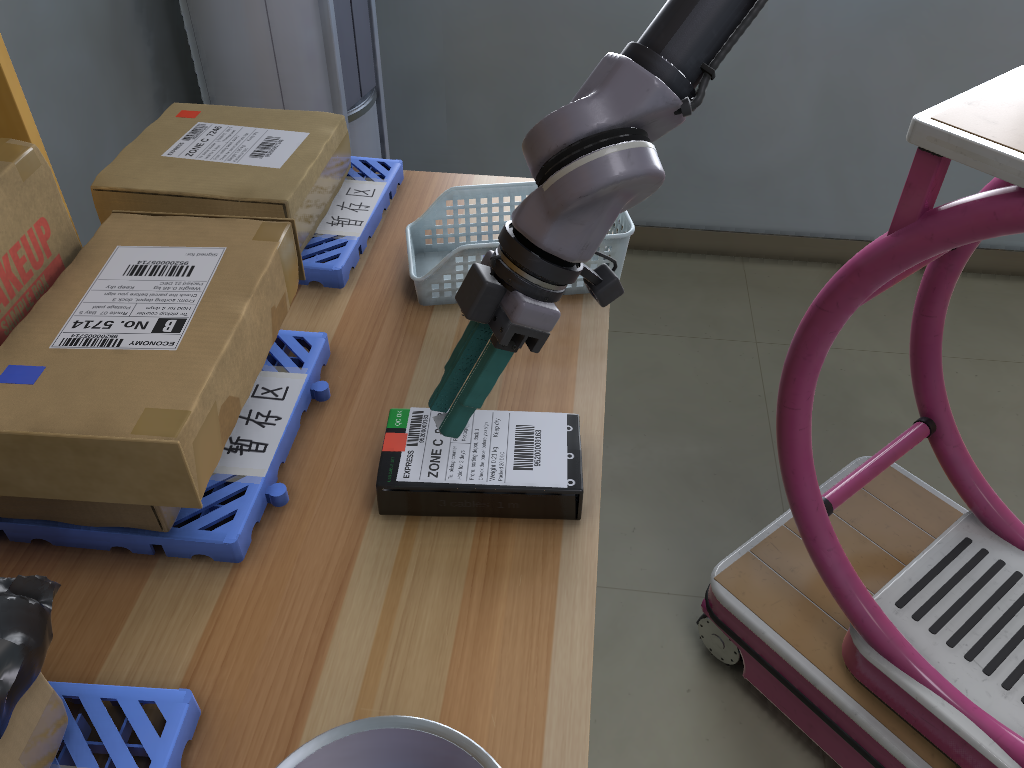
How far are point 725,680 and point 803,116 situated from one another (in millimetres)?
1461

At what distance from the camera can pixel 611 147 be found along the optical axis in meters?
0.578

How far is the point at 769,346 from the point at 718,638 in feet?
3.075

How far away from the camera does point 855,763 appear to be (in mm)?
1282

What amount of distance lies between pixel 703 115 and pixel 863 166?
45.7cm

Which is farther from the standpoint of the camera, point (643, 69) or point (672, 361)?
point (672, 361)

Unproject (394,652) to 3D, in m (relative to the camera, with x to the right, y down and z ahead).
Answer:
(-0.094, 0.216, 0.679)

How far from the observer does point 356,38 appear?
1.787 metres

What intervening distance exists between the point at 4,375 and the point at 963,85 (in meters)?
2.216

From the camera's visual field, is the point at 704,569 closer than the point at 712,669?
No

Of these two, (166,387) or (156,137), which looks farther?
(156,137)

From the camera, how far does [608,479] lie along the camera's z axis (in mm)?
1824

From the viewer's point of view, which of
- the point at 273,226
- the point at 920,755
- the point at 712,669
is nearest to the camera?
the point at 273,226

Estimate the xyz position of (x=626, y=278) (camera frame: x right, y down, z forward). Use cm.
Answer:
(32.4, -29.9, 239.3)

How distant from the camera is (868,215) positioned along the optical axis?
2.357 metres

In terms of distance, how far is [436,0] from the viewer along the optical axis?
210.7cm

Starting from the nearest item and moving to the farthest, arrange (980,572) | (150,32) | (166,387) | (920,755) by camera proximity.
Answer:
(166,387) < (920,755) < (980,572) < (150,32)

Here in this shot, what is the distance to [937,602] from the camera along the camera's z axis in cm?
128.1

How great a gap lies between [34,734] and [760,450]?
159.7 centimetres

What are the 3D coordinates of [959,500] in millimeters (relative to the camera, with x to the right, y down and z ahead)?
(947, 246, 1788)

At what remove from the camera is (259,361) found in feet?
2.503

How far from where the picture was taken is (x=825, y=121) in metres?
2.196

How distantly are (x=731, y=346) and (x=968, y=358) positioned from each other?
1.951 ft
